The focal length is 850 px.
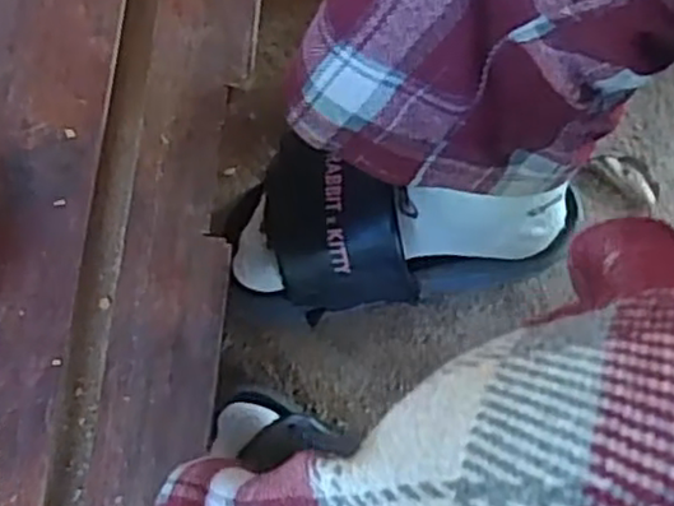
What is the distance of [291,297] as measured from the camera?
56.2cm

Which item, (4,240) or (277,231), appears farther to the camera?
(277,231)

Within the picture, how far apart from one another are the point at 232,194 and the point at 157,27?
183 millimetres

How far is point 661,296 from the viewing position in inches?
4.08

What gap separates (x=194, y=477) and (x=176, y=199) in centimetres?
15.9

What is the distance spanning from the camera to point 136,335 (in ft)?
1.330

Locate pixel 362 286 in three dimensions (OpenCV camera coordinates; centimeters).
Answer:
(1.6, 2.1, 54.8)

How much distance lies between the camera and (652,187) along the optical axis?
658 millimetres

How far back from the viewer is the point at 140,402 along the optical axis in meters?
0.394

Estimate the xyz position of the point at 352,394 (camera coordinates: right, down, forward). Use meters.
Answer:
(0.010, 0.098, 0.587)

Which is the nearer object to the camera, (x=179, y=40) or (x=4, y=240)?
(x=4, y=240)

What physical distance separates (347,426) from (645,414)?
0.499 meters

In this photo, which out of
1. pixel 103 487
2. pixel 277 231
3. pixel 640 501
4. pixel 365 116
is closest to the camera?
pixel 640 501

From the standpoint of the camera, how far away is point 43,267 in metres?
0.412

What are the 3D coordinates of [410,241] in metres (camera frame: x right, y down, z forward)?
(0.046, -0.007, 0.543)

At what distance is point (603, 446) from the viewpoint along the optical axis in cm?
9.1

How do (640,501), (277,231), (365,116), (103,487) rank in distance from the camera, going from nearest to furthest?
(640,501), (103,487), (365,116), (277,231)

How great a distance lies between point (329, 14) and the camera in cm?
38.5

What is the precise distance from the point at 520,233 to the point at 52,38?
1.010ft

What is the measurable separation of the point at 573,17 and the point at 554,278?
0.337m

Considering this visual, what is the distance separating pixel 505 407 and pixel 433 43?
0.963 ft

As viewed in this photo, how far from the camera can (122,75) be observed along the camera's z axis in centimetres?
45.0

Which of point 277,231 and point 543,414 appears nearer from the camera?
point 543,414
